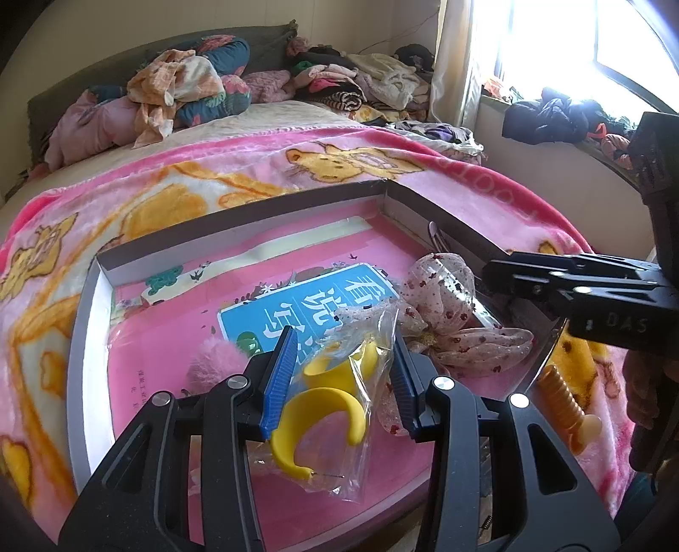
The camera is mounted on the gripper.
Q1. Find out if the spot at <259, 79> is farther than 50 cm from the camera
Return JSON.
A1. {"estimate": true}

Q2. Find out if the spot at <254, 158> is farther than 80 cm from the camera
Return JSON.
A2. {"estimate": false}

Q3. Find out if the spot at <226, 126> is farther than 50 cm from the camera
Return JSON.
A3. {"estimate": true}

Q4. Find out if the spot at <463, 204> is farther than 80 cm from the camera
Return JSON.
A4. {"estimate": false}

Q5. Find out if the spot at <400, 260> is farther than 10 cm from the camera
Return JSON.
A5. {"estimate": true}

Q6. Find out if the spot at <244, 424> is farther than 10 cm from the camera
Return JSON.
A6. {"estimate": false}

